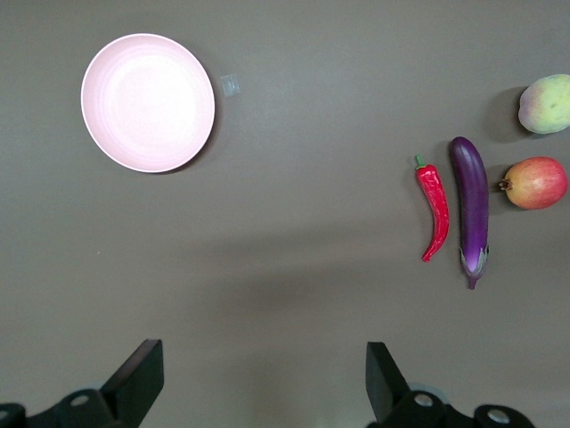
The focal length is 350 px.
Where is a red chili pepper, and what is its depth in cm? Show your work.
Location: (426, 173)
Edge pixels: (430, 165), (436, 250)
Apparent span = sqrt((436 - 430)**2 + (250 - 165)**2) = 85 px
Actual span ~ 14.0 cm
Distance from the camera = focal length * actual span / apparent span = 350 * 14.0 / 85 = 57.6 cm
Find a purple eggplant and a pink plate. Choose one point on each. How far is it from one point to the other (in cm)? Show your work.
Purple eggplant: at (469, 173), depth ~ 51.8 cm
Pink plate: at (147, 94), depth ~ 51.9 cm
Offset in the image plane ~ 50.2 cm
Depth offset = 51.9 - 51.8 = 0.1 cm
Straight-line distance = sqrt(offset in the image plane**2 + depth offset**2) = sqrt(50.2**2 + 0.1**2) = 50.2 cm
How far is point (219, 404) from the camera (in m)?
0.627
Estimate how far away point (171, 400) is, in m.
0.625
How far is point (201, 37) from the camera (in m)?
0.514
